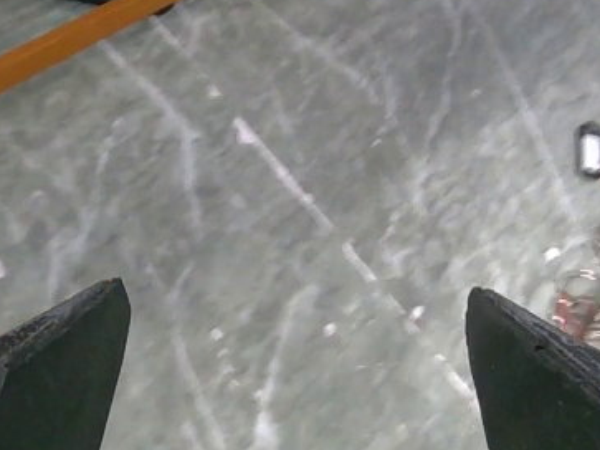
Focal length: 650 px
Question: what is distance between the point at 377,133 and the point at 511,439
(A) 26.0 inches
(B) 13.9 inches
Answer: (B)

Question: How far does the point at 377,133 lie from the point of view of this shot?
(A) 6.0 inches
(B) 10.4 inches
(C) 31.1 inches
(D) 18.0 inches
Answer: (D)

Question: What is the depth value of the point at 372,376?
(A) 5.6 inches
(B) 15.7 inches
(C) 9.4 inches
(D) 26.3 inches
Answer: (B)

